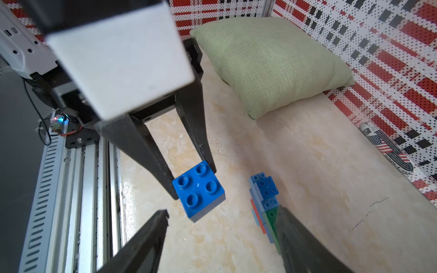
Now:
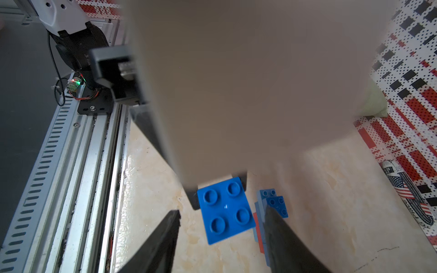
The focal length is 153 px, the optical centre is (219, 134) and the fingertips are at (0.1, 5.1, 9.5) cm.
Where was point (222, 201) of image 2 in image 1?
[194, 182]
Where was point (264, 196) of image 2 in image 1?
[254, 180]
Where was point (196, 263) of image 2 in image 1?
[206, 259]
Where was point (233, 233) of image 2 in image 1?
[207, 203]
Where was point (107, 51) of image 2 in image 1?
[68, 86]
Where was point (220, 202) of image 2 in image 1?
[192, 183]
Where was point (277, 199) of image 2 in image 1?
[266, 180]
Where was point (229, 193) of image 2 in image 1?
[198, 173]
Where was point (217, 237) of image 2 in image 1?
[193, 210]
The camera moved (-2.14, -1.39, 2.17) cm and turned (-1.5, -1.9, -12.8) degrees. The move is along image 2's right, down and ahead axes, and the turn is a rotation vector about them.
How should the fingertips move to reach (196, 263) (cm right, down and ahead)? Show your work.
Match in image 1: (206, 259)
Lens distortion: small
Without the rotation = (206, 259) rotated by (1.5, 1.9, 12.8) degrees = (185, 247)
Shift in y = 247 - 263 = -16 px
Pixels from centre = 247 - 134 = 113 px
Depth = (focal length × move down - pixels from centre × move ahead) / shift = (153 × (-1.39) - 113 × 2.17) / (-16) = (-212.67 - 245.21) / (-16) = -457.88 / (-16) = 28.6 cm
Right of the camera ≈ -4.4 cm
Down from the camera ≈ 22.5 cm
Offset = (right, down, depth) - fingertips = (-4.4, 22.5, 28.6) - (0.1, 5.1, 9.5) = (-4.5, 17.4, 19.1) cm
Would the fingertips close on that exact spot? no
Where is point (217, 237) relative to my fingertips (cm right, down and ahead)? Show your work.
Match in image 1: (193, 210)
Lens distortion: small
Without the rotation = (193, 210) rotated by (1.5, 1.9, 12.8) degrees = (183, 198)
Shift in y = 198 - 237 = -39 px
Pixels from centre = 198 - 134 = 64 px
Depth = (focal length × move down - pixels from centre × move ahead) / shift = (153 × (-1.39) - 64 × 2.17) / (-39) = (-212.67 - 138.88) / (-39) = -351.55 / (-39) = 9.0 cm
Right of the camera ≈ -0.2 cm
Down from the camera ≈ 5.7 cm
Offset = (right, down, depth) - fingertips = (-0.2, 5.7, 9.0) - (0.1, 5.1, 9.5) = (-0.3, 0.6, -0.5) cm
Would the fingertips close on that exact spot? yes
